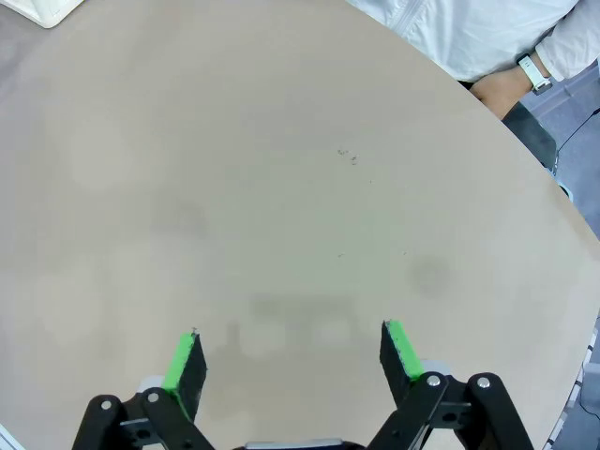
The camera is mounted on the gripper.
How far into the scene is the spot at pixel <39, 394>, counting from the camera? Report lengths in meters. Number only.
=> 0.205
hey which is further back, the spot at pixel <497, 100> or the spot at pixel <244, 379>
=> spot at pixel <497, 100>
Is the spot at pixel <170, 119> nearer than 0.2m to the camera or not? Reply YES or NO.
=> NO
